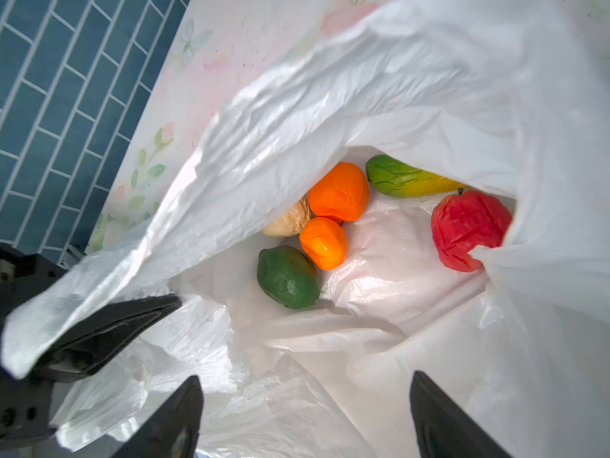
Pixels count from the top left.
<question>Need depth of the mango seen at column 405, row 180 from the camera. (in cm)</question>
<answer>Close to 28.7 cm.</answer>
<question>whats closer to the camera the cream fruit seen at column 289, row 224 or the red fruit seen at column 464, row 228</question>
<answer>It's the red fruit.</answer>
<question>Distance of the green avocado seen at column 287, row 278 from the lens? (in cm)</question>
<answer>Roughly 29.3 cm.</answer>
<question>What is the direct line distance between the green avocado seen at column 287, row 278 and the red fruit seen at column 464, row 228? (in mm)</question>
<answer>roughly 181 mm</answer>
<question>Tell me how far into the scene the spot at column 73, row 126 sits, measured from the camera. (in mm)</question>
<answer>Depth: 538 mm.</answer>
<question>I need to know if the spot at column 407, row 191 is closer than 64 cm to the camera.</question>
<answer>Yes</answer>
